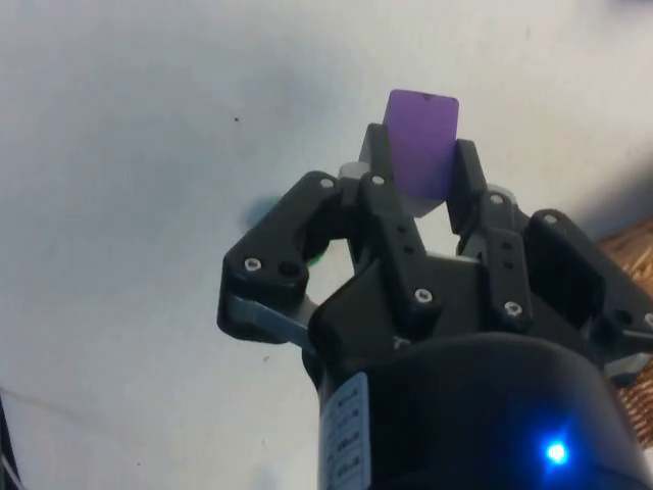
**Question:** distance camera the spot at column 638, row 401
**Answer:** Roughly 0.505 m.

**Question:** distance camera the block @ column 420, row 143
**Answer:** Roughly 0.224 m.

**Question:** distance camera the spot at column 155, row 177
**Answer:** Roughly 0.395 m.

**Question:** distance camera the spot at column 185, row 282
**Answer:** Roughly 0.457 m.

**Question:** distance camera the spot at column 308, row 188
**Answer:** Roughly 0.182 m.

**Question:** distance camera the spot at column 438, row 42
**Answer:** Roughly 0.338 m.

